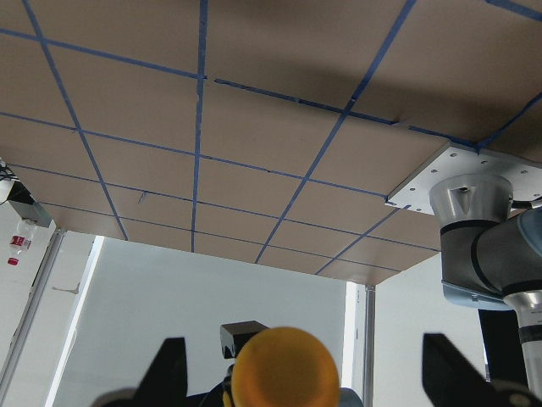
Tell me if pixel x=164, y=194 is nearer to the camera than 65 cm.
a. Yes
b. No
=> b
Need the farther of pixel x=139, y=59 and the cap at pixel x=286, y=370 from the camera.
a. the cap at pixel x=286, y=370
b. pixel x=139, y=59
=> b
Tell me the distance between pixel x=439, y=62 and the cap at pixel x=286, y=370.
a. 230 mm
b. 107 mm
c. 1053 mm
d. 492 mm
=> d
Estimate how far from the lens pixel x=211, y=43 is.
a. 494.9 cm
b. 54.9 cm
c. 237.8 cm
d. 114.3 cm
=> b
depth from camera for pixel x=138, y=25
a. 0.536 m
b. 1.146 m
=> a
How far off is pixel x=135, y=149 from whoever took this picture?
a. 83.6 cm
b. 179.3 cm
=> a
